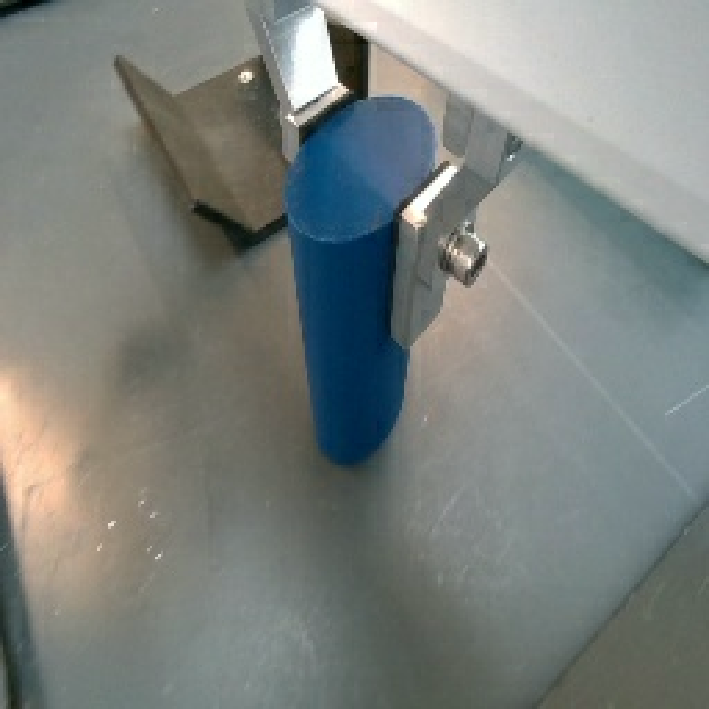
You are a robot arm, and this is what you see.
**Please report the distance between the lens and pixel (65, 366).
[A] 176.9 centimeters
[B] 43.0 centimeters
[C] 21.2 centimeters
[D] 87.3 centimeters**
C

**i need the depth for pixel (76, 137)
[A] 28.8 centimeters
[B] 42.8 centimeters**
A

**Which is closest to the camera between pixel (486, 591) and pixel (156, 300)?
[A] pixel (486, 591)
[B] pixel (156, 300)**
A

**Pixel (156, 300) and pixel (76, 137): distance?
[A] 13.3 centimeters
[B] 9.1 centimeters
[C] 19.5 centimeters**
A

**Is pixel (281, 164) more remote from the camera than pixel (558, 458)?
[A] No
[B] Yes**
B

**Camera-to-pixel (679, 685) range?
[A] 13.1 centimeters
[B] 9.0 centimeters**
A

